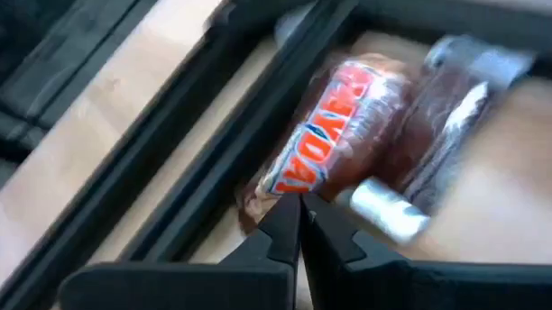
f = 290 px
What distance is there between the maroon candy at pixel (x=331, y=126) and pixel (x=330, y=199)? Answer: ~1.1 inches.
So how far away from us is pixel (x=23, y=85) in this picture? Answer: ~91.5 inches.
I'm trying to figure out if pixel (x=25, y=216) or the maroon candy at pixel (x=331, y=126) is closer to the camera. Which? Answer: The maroon candy at pixel (x=331, y=126).
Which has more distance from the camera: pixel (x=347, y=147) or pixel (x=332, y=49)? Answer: Pixel (x=332, y=49).
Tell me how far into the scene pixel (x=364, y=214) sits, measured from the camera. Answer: ~4.3 inches.
